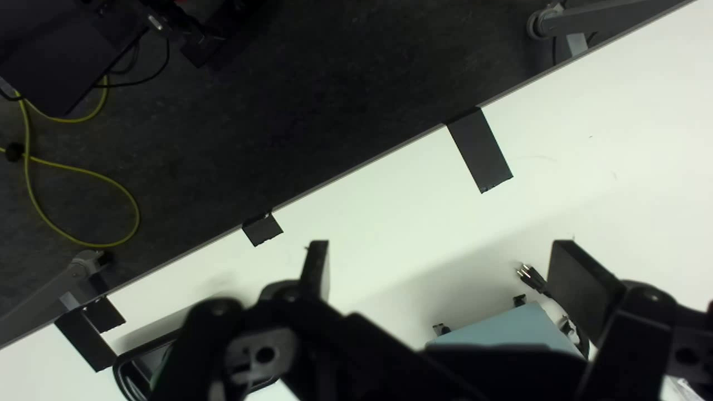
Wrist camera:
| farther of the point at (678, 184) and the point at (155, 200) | point at (155, 200) |
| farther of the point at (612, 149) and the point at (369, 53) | point at (369, 53) |
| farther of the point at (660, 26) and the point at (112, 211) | point at (112, 211) |
